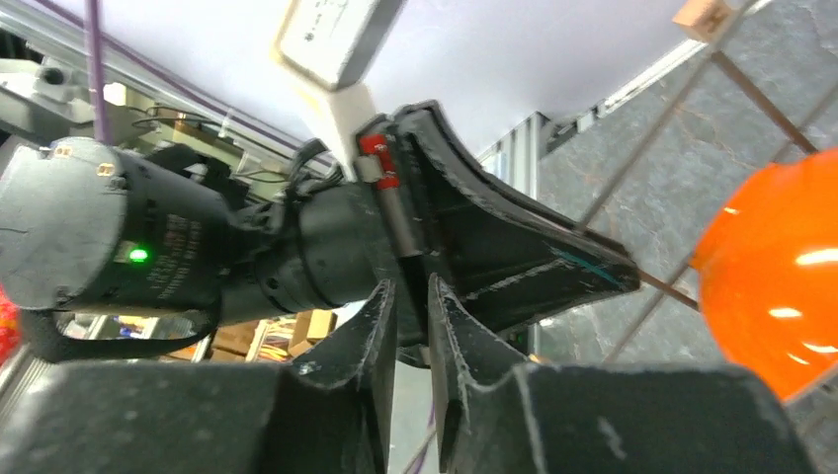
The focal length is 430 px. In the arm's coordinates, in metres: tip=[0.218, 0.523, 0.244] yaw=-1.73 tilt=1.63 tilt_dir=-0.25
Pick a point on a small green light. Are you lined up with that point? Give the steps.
Small green light: at (137, 256)
Going straight down, the gripper lands at: (744, 433)
Gap right in the picture ≈ -0.032 m
Gap up in the picture ≈ -0.005 m (as if seen from straight overhead; perspective puts the point's pixel above the landing spot)
Picture right, in the arm's axes = (cos(yaw), sin(yaw)) = (cos(-1.73), sin(-1.73)) = (-0.159, -0.987)
Picture up, in the arm's axes = (-sin(yaw), cos(yaw)) = (0.987, -0.159)
Move = gap right * picture right + gap up * picture up = -0.032 * (-0.159, -0.987) + (-0.005) * (0.987, -0.159) = (0.000, 0.032) m
Goal = tip + move = (0.218, 0.523) + (0.000, 0.032) = (0.218, 0.555) m
Length of the move = sqrt(0.000^2 + 0.032^2) = 0.032 m
Lined up (within 0.02 m)? 0.032 >= 0.02, so no
